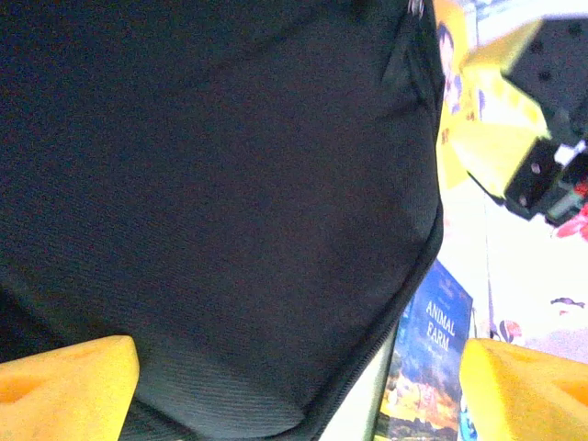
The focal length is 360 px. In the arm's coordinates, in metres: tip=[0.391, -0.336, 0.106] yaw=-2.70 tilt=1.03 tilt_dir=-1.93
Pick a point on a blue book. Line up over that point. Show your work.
Blue book: pixel (419, 408)
Spot straight below the gripper: (209, 318)
Offset right in the picture: about 0.256 m
Offset up in the picture: about -0.108 m
Picture right, in the arm's axes = (cos(yaw), sin(yaw)) = (cos(-2.70), sin(-2.70)) = (-0.904, -0.427)
Picture up, in the arm's axes = (-sin(yaw), cos(yaw)) = (0.427, -0.904)
Move = offset right * picture right + offset up * picture up = 0.256 * (-0.904, -0.427) + (-0.108) * (0.427, -0.904) = (-0.278, -0.012) m
Goal = tip + move = (0.391, -0.336) + (-0.278, -0.012) = (0.113, -0.348) m
Length of the move = sqrt((-0.278)^2 + (-0.012)^2) = 0.278 m
Lined up to begin with (within 0.02 m)? 0.278 >= 0.02, so no
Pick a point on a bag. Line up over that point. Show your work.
Bag: pixel (221, 193)
Spot straight below the gripper: (209, 318)
Offset right in the picture: about 0.005 m
Offset up in the picture: about 0.044 m
Picture right, in the arm's axes = (cos(yaw), sin(yaw)) = (cos(-2.70), sin(-2.70)) = (-0.904, -0.427)
Picture up, in the arm's axes = (-sin(yaw), cos(yaw)) = (0.427, -0.904)
Move = offset right * picture right + offset up * picture up = 0.005 * (-0.904, -0.427) + 0.044 * (0.427, -0.904) = (0.014, -0.042) m
Goal = tip + move = (0.391, -0.336) + (0.014, -0.042) = (0.405, -0.378) m
Length of the move = sqrt(0.014^2 + (-0.042)^2) = 0.044 m
Lined up to begin with (within 0.02 m)? 0.044 >= 0.02, so no
